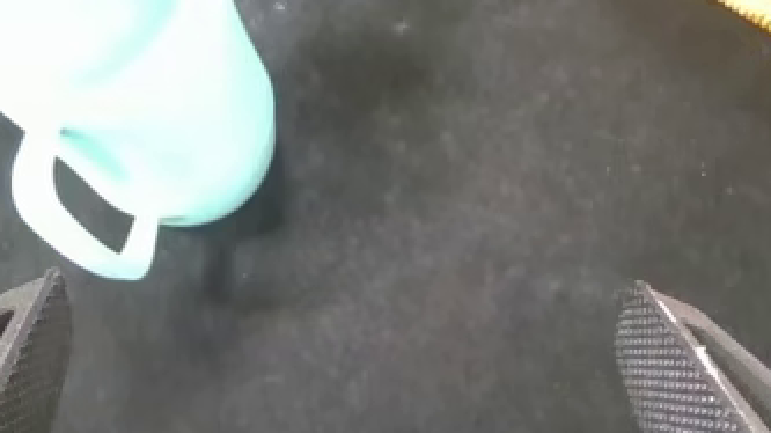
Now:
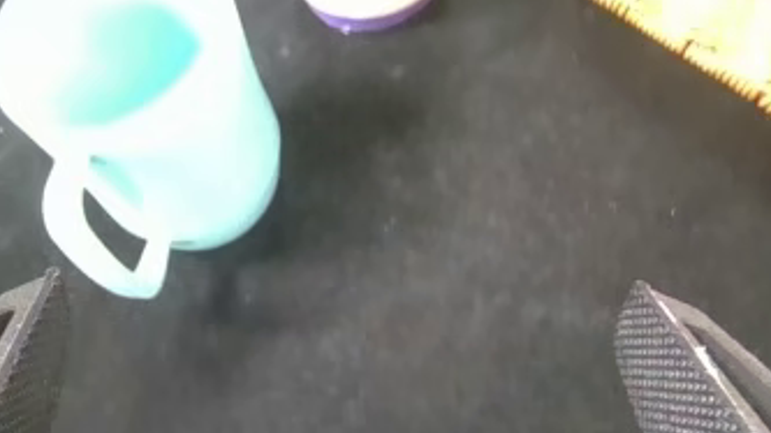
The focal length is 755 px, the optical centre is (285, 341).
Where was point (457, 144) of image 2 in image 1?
[466, 104]
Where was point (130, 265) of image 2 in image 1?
[116, 244]
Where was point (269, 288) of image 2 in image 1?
[266, 264]
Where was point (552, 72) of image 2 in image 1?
[570, 22]
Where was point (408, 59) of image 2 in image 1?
[413, 12]
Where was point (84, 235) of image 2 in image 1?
[57, 211]
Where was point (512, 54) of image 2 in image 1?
[526, 3]
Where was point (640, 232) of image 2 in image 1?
[667, 197]
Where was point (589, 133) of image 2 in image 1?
[611, 88]
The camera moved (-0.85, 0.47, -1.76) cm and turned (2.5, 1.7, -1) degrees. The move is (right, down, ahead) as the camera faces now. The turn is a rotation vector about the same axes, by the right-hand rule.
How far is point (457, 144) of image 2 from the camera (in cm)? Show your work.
Same point in image 1: (466, 104)
Lens distortion: small
With the camera's turn undone = (466, 104) rotated by (-2.5, -1.7, 1) degrees = (444, 144)
Disparity in x = 444 - 457 = -13 px
Pixels from centre = 444 - 285 = 159 px
Depth = (focal length * move right - pixels from centre * move ahead) / disparity = (755 * (-0.85) - 159 * (-1.76)) / (-13) = (-641.75 - (-279.84)) / (-13) = -361.91 / (-13) = 27.8 cm
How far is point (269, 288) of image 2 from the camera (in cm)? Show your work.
Same point in image 1: (266, 264)
Lens distortion: small
With the camera's turn undone = (266, 264) rotated by (-2.5, -1.7, 1) degrees = (245, 297)
Disparity in x = 245 - 269 = -24 px
Pixels from centre = 245 - 285 = -40 px
Depth = (focal length * move right - pixels from centre * move ahead) / disparity = (755 * (-0.85) - (-40) * (-1.76)) / (-24) = (-641.75 - 70.4) / (-24) = -712.15 / (-24) = 29.7 cm
